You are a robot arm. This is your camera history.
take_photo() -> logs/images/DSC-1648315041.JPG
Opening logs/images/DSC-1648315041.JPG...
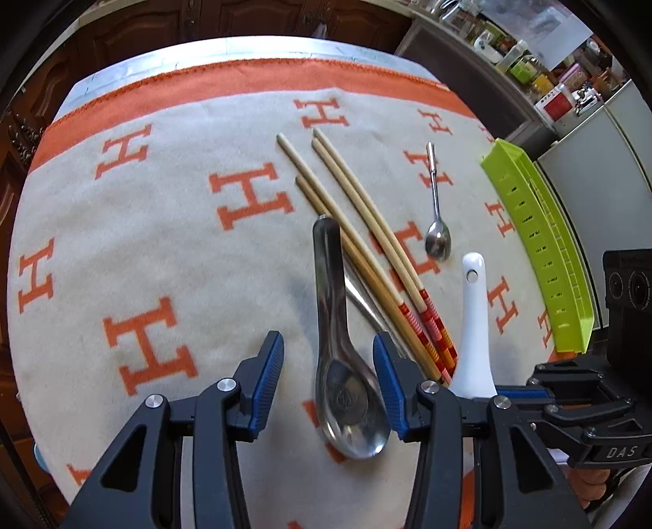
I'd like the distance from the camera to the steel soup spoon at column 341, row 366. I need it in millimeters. 124 mm
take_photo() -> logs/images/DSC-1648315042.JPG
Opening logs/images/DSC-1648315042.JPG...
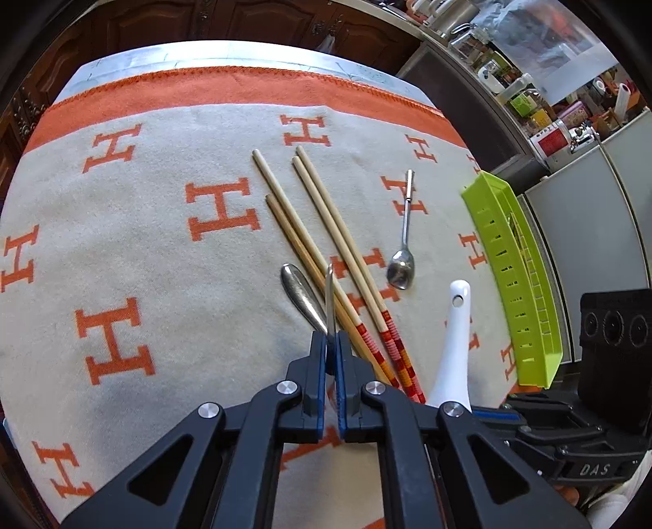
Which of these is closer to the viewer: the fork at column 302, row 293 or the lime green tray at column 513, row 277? The fork
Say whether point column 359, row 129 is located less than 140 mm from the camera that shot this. No
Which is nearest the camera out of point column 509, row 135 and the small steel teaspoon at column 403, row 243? The small steel teaspoon at column 403, row 243
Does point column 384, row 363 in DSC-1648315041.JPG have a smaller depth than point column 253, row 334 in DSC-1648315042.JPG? Yes
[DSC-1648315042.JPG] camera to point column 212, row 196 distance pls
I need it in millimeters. 150 mm
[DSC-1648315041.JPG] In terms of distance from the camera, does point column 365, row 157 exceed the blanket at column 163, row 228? Yes
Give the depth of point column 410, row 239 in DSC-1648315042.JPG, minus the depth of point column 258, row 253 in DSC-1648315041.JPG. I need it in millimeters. 77 mm
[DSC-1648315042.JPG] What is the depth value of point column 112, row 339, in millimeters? 100 mm
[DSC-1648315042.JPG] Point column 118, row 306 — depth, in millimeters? 106 mm
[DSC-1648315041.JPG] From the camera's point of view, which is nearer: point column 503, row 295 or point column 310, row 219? Point column 310, row 219
